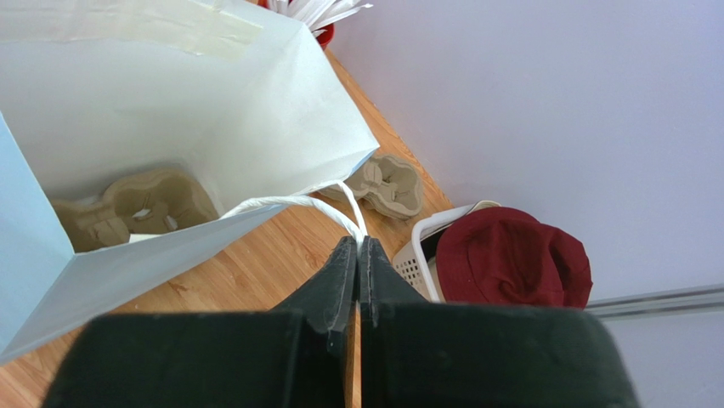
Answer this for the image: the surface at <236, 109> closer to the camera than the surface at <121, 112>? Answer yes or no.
No.

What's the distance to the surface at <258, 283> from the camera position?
481 mm.

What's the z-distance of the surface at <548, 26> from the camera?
Its depth is about 515 mm.

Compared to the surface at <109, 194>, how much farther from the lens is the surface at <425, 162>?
Approximately 424 mm.

